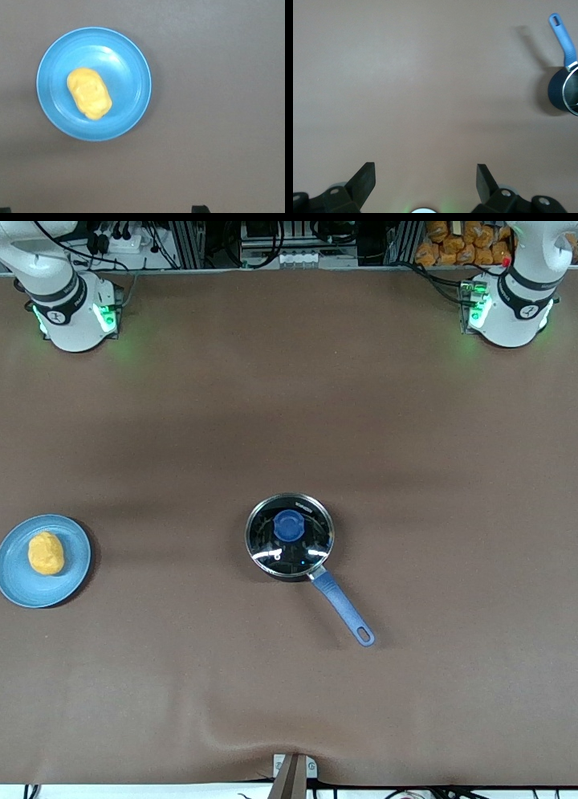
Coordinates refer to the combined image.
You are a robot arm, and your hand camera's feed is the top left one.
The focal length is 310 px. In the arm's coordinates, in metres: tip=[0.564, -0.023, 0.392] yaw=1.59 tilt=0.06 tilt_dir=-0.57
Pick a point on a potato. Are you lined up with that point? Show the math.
Potato: at (87, 93)
Spot straight below the gripper: (121, 99)
Gap right in the image ≈ -0.055 m
Gap up in the image ≈ 0.016 m
Image right, in the arm's axes = (cos(yaw), sin(yaw)) = (cos(1.59), sin(1.59)) = (-0.019, 1.000)
Image up, in the arm's axes = (-sin(yaw), cos(yaw)) = (-1.000, -0.019)
Move = gap right × image right + gap up × image up = -0.055 × (-0.019, 1.000) + 0.016 × (-1.000, -0.019) = (-0.015, -0.055) m
Target = tip + move = (0.564, -0.023) + (-0.015, -0.055) = (0.549, -0.078) m
Length of the move = √((-0.015)² + (-0.055)²) = 0.057 m
Lined up (within 0.02 m)? 0.057 ≥ 0.02, so no
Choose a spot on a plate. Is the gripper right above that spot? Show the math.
Plate: at (124, 80)
Spot straight below the gripper: (121, 99)
Gap right in the image ≈ 0.005 m
Gap up in the image ≈ 0.033 m
Image right, in the arm's axes = (cos(yaw), sin(yaw)) = (cos(1.59), sin(1.59)) = (-0.019, 1.000)
Image up, in the arm's axes = (-sin(yaw), cos(yaw)) = (-1.000, -0.019)
Move = gap right × image right + gap up × image up = 0.005 × (-0.019, 1.000) + 0.033 × (-1.000, -0.019) = (-0.033, 0.004) m
Target = tip + move = (0.564, -0.023) + (-0.033, 0.004) = (0.531, -0.019) m
Length of the move = √((-0.033)² + 0.004²) = 0.033 m
Lined up (within 0.02 m)? 0.033 ≥ 0.02, so no
